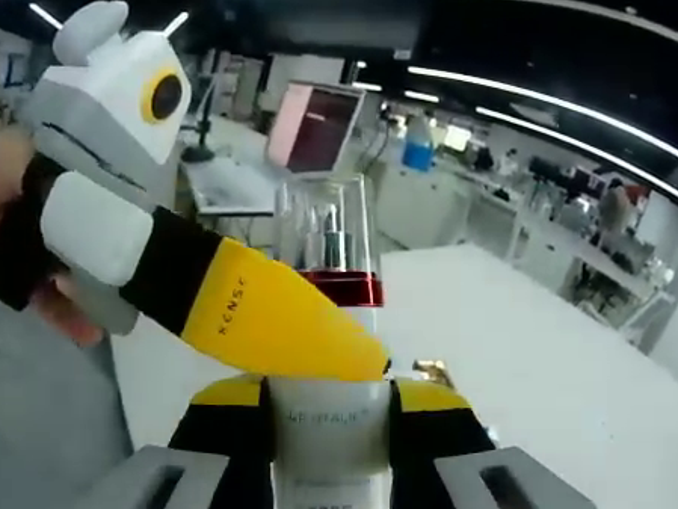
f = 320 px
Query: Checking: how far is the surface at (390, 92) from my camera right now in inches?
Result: 214.7 inches
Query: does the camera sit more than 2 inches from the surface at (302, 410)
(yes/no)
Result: yes
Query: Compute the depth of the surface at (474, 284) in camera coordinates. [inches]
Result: 32.8 inches
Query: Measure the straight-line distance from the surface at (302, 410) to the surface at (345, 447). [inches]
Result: 0.7 inches
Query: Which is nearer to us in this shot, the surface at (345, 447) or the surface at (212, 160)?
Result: the surface at (345, 447)
